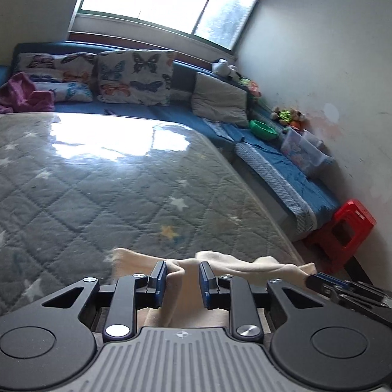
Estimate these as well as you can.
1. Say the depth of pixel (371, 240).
around 1.389 m
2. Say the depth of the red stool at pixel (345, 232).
around 1.384 m
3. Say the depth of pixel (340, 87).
around 1.538 m
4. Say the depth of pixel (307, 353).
around 0.042 m
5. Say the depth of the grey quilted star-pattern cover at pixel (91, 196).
around 0.256 m
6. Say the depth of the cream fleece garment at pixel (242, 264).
around 0.225 m
